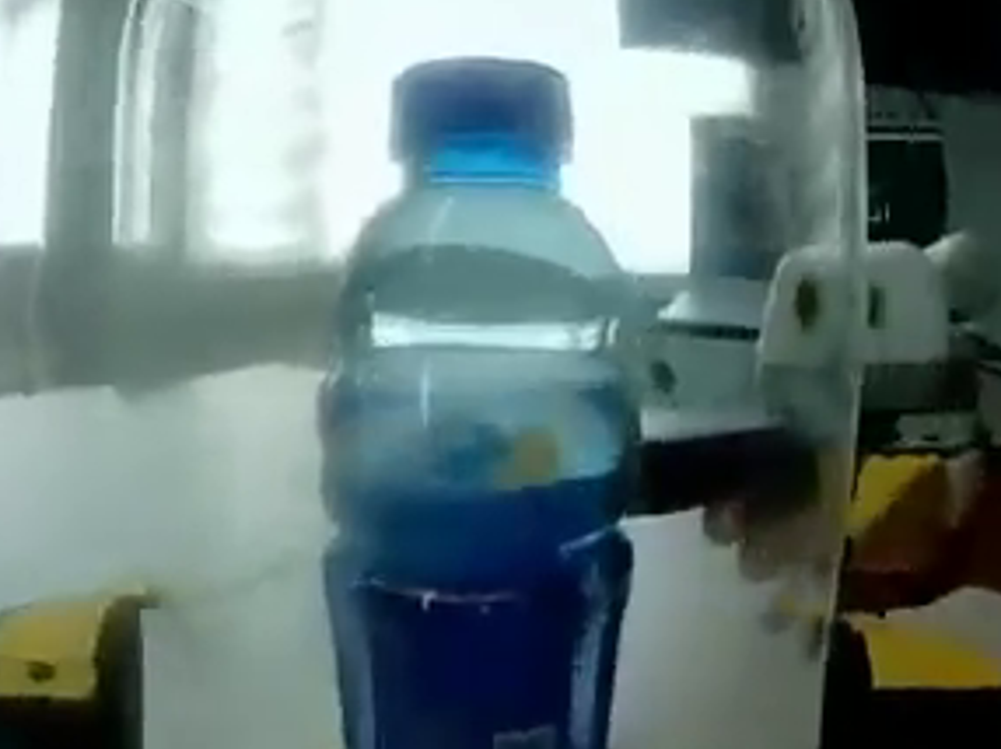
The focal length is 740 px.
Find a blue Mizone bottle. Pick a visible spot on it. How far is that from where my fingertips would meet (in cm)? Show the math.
Where the fingertips would meet: at (471, 594), depth ≈ 12.4 cm
Blue Mizone bottle: at (477, 407), depth ≈ 13.4 cm
Forward = object depth - fingertip depth = 13.4 - 12.4 = 1.0 cm
Right of the fingertips ≈ 0.1 cm
Down from the fingertips ≈ -3.2 cm
Straight-line distance = √(forward² + right² + down²) = √(1.0² + 0.1² + (-3.2)²) = 3.4 cm
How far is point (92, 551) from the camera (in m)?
0.460
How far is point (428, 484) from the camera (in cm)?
13.3
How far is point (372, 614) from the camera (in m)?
0.140
